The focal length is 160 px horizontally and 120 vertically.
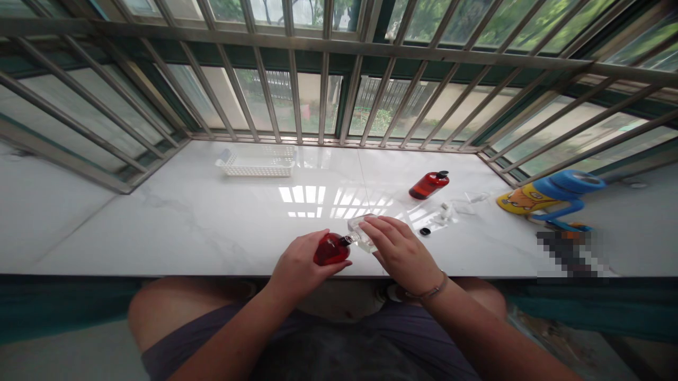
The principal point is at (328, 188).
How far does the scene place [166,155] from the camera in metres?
0.643

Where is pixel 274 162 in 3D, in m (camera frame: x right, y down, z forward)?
(-0.239, -0.151, 0.729)

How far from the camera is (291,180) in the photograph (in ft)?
2.045

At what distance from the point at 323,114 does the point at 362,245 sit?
618mm

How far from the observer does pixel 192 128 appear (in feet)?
2.457

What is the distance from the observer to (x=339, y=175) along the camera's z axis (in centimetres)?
65.3

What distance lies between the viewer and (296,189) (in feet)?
3.863

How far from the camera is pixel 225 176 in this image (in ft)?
1.991

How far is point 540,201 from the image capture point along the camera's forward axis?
0.498 m

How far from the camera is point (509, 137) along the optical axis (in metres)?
0.754

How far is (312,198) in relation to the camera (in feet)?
4.272

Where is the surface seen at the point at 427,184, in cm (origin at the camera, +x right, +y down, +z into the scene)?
(32.9, -1.8, 54.2)

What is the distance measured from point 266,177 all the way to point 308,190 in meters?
0.585

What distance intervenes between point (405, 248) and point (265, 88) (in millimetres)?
719

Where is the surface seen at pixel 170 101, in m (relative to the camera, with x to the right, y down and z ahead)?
(-0.609, -0.442, 0.631)
